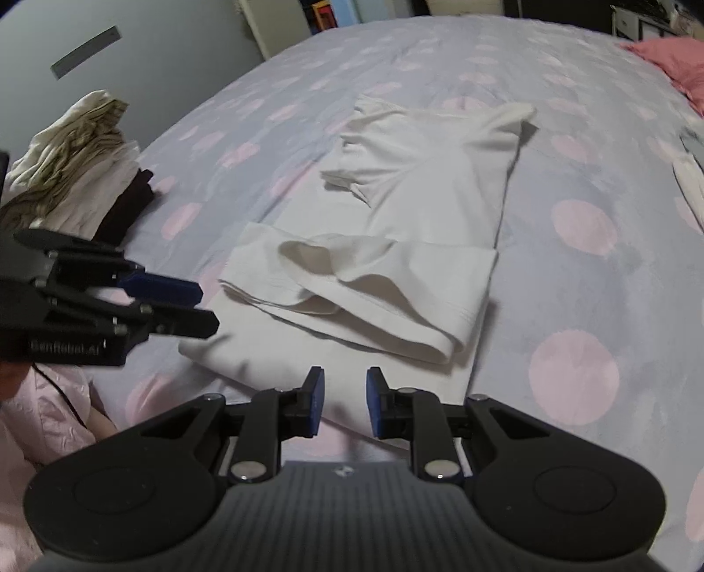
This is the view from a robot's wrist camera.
Q1. I need the actual distance from the point at 300,152 to the point at 132,411, not the on-screen one.
A1. Around 395 mm.

Q2. I need to know: is the point at 197,109 over 2000 mm from the camera? Write 1 for yes and 0 for no.
A2. 0

Q3. Camera-to-point at 300,152 range?
A3. Around 438 mm.

